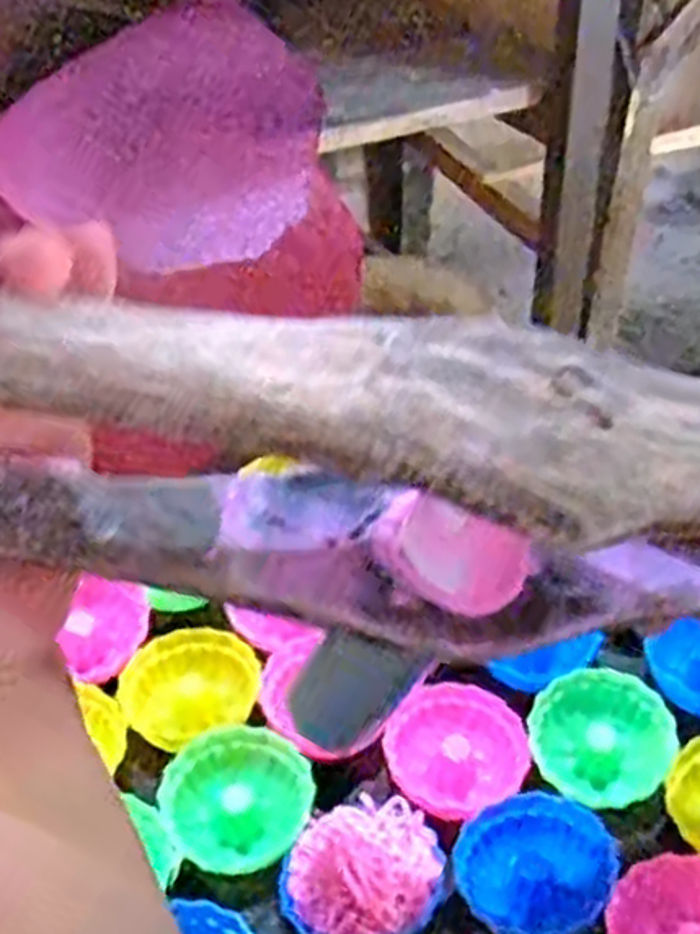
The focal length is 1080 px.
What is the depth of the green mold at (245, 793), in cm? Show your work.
Endpoints: (156, 800), (315, 800)
Actual size ~ 6.7 cm
Size in pixels = 315 - 156 = 159 px
Depth = focal length * actual size / size in pixels = 1080 * 6.7 / 159 = 45.5 cm
